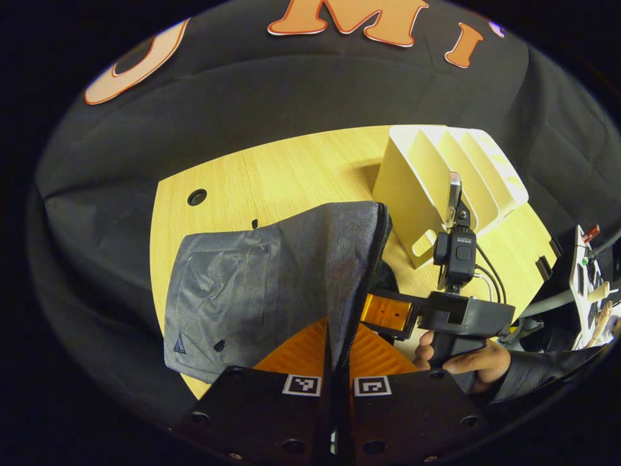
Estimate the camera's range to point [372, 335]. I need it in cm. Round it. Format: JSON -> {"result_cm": 11}
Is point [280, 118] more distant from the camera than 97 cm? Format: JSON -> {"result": false}
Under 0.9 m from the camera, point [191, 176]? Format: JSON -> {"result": true}
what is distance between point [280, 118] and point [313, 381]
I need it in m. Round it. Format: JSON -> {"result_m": 0.60}
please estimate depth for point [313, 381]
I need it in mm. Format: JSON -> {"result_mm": 62}
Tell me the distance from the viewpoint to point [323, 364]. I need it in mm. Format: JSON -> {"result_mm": 81}
